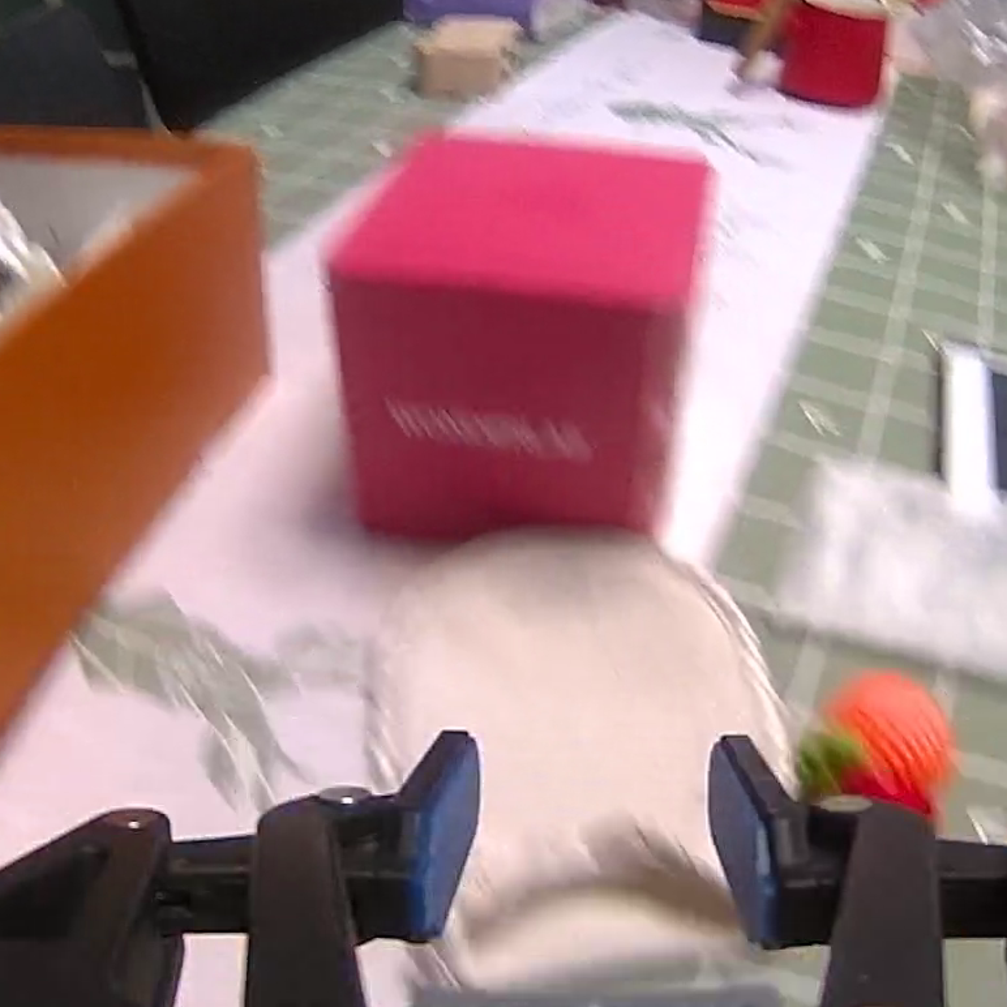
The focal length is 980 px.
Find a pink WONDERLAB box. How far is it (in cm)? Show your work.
Pixel: (514, 290)
Edge pixels: (335, 326), (683, 357)
Size in the image = sqrt((683 - 335)^2 + (357 - 326)^2) = 349 px
True size: about 11.3 cm
Depth = focal length * true size / size in the image = 980 * 11.3 / 349 = 31.7 cm
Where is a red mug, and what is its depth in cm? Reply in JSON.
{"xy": [825, 37], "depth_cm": 71.8}
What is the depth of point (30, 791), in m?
0.279
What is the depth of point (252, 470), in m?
0.398
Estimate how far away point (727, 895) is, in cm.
25.3
